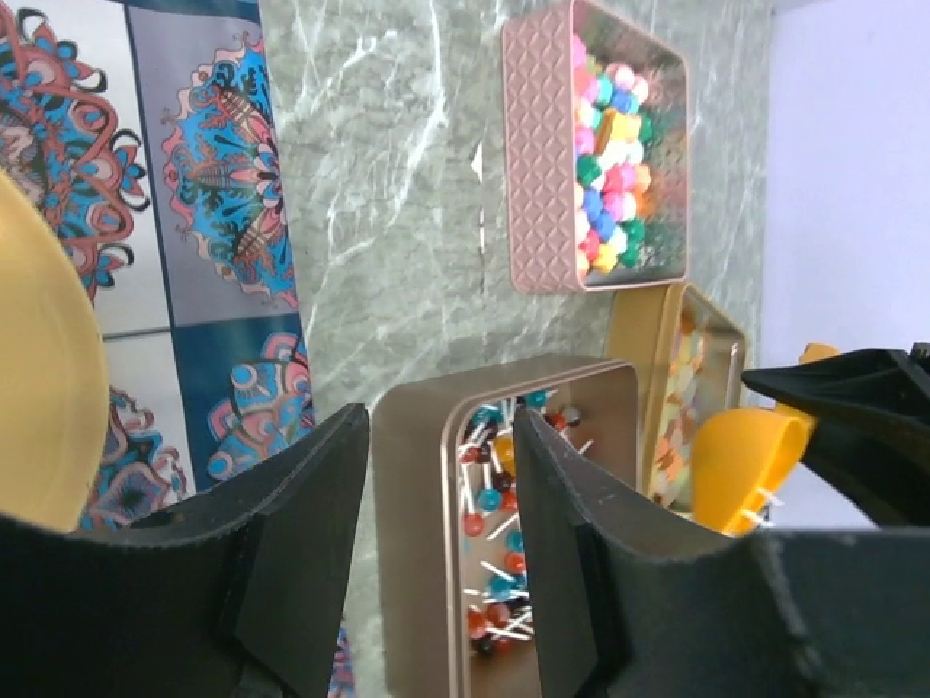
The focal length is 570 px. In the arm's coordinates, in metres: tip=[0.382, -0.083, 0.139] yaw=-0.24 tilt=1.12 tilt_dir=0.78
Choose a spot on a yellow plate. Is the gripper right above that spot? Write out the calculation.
Yellow plate: pixel (53, 364)
Where the gripper would land: (229, 391)
Error right in the image ≈ -0.063 m
Error up in the image ≈ 0.012 m
Image right, in the arm's axes = (cos(yaw), sin(yaw)) = (cos(-0.24), sin(-0.24)) = (0.971, -0.238)
Image up, in the arm's axes = (-sin(yaw), cos(yaw)) = (0.238, 0.971)
Move = error right × image right + error up × image up = -0.063 × (0.971, -0.238) + 0.012 × (0.238, 0.971) = (-0.058, 0.027) m
New position = tip + move = (0.382, -0.083) + (-0.058, 0.027) = (0.324, -0.056) m
Length of the move = √((-0.058)² + 0.027²) = 0.064 m
Lined up (within 0.02 m)? 0.064 ≥ 0.02, so no
